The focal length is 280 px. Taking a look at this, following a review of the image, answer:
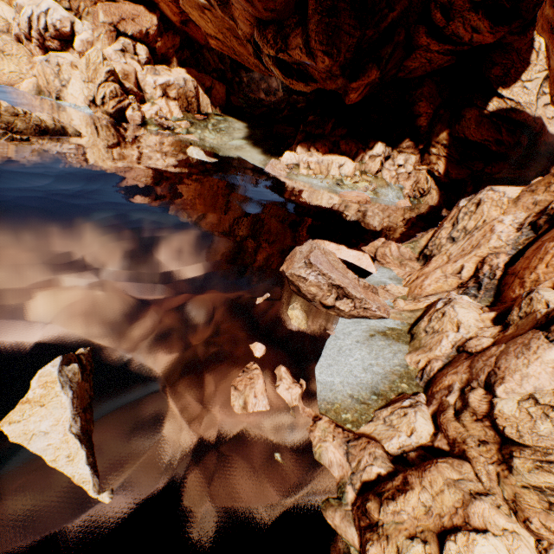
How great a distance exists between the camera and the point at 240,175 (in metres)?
31.9

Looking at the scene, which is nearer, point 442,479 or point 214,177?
point 442,479

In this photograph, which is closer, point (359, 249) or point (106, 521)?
point (106, 521)

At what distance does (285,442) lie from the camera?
7.53 m

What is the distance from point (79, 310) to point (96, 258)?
3582 mm

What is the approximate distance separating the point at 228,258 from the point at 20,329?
8.89 m

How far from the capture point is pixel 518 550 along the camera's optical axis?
475cm

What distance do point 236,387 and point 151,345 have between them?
3209 mm

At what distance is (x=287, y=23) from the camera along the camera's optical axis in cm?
2972

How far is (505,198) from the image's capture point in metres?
14.6

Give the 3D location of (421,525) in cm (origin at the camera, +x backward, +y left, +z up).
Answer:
(-515, -268, -463)

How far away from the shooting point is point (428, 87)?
130ft

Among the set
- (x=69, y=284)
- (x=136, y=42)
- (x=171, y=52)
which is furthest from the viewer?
(x=171, y=52)

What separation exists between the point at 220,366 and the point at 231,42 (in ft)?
167

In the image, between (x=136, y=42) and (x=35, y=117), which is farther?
(x=136, y=42)

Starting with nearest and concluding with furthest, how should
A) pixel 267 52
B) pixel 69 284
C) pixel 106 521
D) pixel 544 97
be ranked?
1. pixel 106 521
2. pixel 69 284
3. pixel 267 52
4. pixel 544 97

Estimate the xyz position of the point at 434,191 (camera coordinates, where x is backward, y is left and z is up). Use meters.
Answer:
(-44.97, -25.65, 13.84)

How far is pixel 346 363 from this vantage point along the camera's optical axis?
1020cm

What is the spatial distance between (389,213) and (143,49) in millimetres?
49618

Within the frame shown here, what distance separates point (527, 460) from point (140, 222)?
1835 centimetres

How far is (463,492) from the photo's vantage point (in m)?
5.50

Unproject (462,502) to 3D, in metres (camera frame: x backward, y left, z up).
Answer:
(-5.34, -3.58, -4.35)

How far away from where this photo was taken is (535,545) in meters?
4.87
